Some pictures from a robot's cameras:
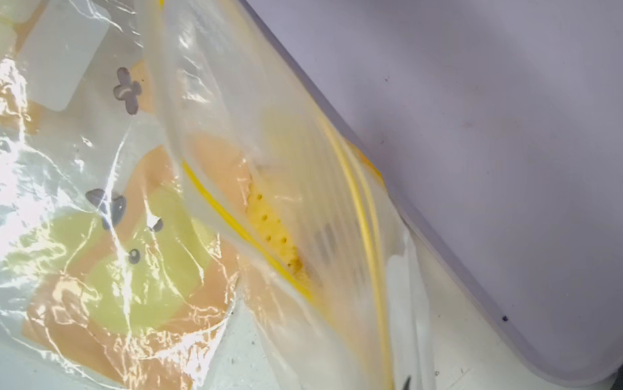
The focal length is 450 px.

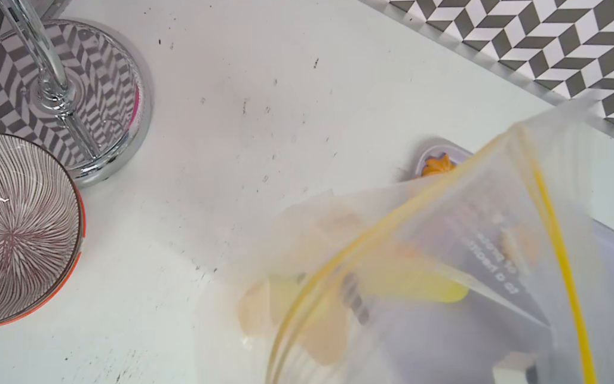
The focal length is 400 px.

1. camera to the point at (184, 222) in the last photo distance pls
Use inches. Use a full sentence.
The point at (184, 222) in the last photo lies at roughly 13.7 in from the camera.
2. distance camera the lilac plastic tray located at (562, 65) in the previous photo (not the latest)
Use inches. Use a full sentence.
In camera coordinates, the lilac plastic tray located at (562, 65) in the previous photo (not the latest) has a depth of 10.2 in.
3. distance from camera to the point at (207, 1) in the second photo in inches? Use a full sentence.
The point at (207, 1) in the second photo is at a depth of 16.6 in.
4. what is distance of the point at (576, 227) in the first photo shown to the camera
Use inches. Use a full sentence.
The depth of the point at (576, 227) in the first photo shown is 9.4 in.
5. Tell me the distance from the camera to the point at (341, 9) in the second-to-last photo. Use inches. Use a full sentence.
Measured from the camera, the point at (341, 9) in the second-to-last photo is 11.0 in away.
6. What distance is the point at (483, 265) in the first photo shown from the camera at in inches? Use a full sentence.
Looking through the camera, the point at (483, 265) in the first photo shown is about 9.4 in away.
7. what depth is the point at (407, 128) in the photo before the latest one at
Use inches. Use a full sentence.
The distance from the camera to the point at (407, 128) in the photo before the latest one is 10.2 in.
